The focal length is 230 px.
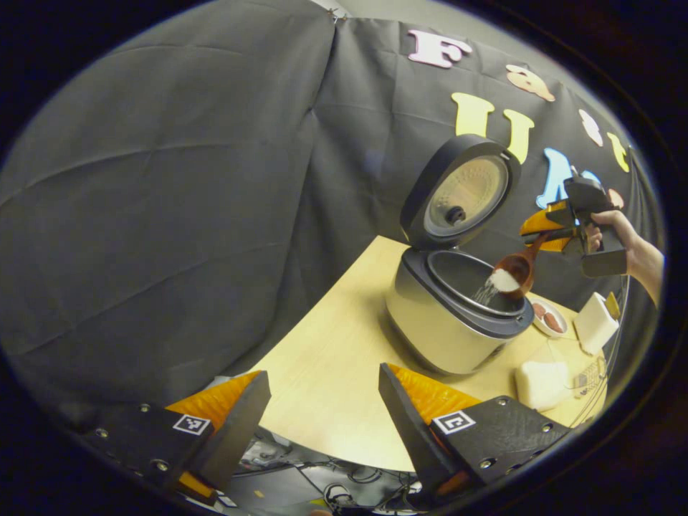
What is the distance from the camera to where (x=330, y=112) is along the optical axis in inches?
29.88

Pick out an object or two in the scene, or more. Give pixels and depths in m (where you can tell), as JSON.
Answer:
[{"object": "wooden spoon", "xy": [514, 270]}, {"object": "rice cooker", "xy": [452, 325], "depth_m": 0.297}, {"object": "white chopstick holder", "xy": [595, 324]}]

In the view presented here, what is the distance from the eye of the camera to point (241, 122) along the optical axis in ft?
1.762

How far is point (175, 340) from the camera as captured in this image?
56.9cm

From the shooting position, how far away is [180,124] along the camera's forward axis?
0.379 meters

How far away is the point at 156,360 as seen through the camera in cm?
50.3

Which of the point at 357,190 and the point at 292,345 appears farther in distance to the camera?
the point at 357,190

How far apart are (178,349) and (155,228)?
484mm

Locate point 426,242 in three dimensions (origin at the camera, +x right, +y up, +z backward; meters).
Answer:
(0.161, 0.035, -0.428)

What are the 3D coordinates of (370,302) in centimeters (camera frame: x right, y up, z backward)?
(6.0, -11.4, -50.6)

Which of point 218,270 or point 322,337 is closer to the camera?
point 322,337

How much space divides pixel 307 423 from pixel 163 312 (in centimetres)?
58.7

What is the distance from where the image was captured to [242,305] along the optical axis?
808 mm

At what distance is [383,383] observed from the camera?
12.9cm

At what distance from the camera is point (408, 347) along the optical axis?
0.384 meters

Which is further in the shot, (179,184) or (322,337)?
(179,184)

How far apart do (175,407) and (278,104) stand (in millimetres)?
894

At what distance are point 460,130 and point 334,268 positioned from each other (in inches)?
34.98
